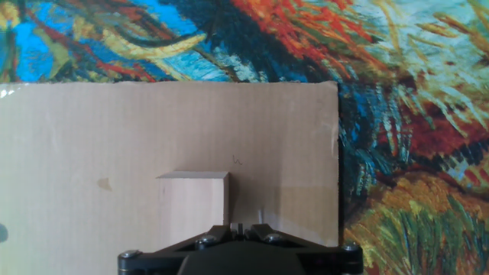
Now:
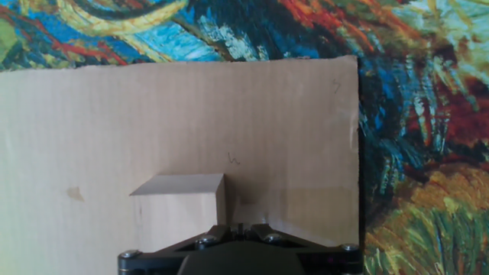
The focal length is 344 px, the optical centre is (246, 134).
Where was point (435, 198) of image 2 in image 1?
[402, 201]
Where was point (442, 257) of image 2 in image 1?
[408, 253]
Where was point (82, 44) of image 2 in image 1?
[120, 65]
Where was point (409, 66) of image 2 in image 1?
[379, 91]
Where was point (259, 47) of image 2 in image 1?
[260, 72]
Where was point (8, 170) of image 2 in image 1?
[49, 163]
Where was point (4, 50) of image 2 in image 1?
[58, 66]
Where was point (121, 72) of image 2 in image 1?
[150, 87]
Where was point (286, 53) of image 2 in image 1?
[281, 78]
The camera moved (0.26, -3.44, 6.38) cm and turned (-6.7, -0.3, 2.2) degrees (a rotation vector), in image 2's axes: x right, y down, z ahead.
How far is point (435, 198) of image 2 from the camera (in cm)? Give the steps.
Same point in image 1: (402, 201)
Lens distortion: small
Corrected for the turn = (402, 201) rotated by (6.7, 0.3, -2.2) degrees = (404, 154)
Parallax in y = 154 − 198 = -44 px
Pixels from centre = 154 − 134 = 20 px
Depth = (focal length × move down − pixels from centre × move ahead) ÷ parallax = (344 × (-3.44) − 20 × 6.38) ÷ (-44) = (-1183.36 − 127.6) ÷ (-44) = -1310.96 ÷ (-44) = 29.8 cm
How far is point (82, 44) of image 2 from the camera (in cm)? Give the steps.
Same point in image 1: (120, 65)
Lens distortion: small
Corrected for the turn = (120, 65) rotated by (6.7, 0.3, -2.2) degrees = (115, 27)
Parallax in x = 115 − 82 = 33 px
Pixels from centre = 115 − 246 = -131 px
Depth = (focal length × move right − pixels from centre × move ahead) ÷ parallax = (344 × 0.26 − (-131) × 6.38) ÷ 33 = (89.44 − (-835.78)) ÷ 33 = 925.22 ÷ 33 = 28.0 cm
